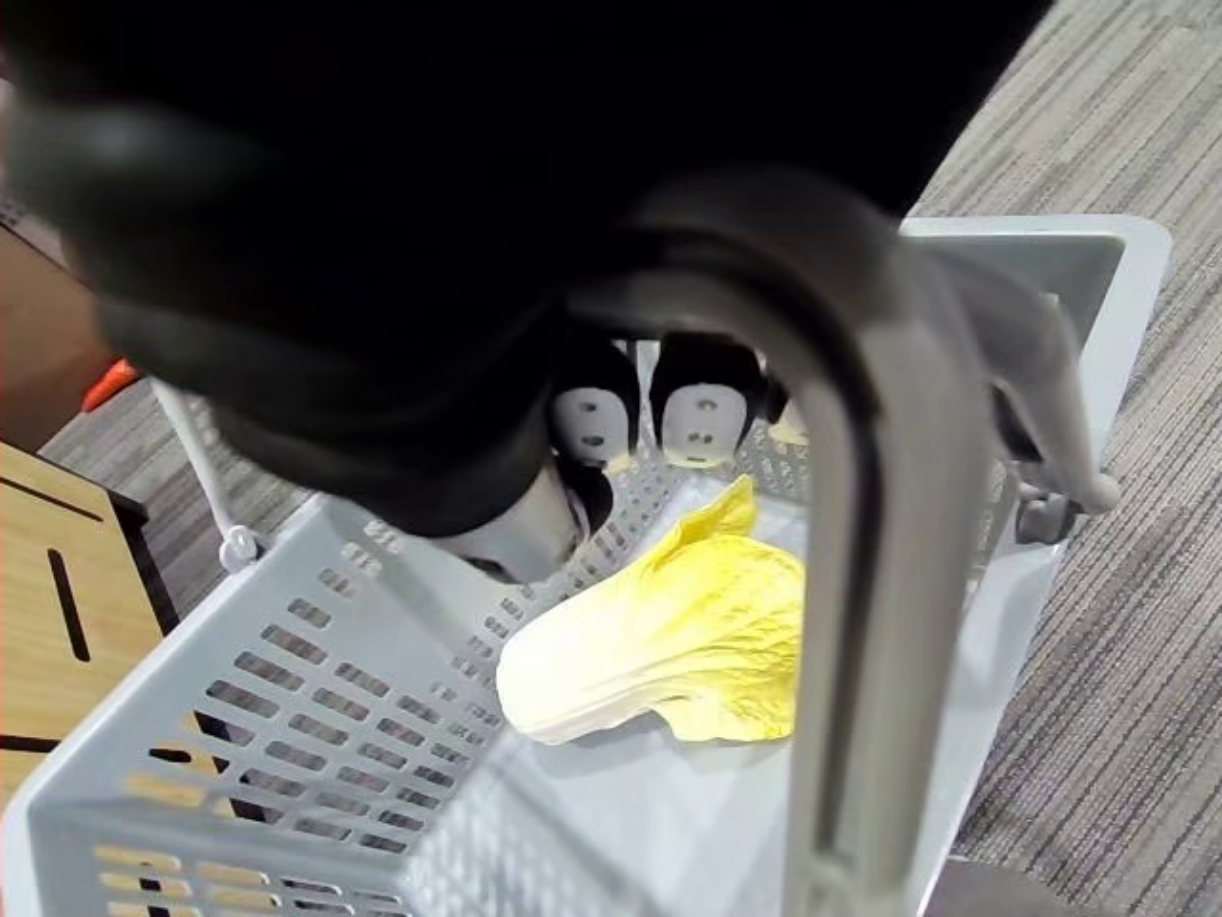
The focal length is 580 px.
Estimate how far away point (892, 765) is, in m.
0.073
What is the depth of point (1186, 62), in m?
0.822
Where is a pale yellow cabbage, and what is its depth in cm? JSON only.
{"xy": [667, 652], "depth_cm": 28.3}
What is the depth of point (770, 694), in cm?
28.6
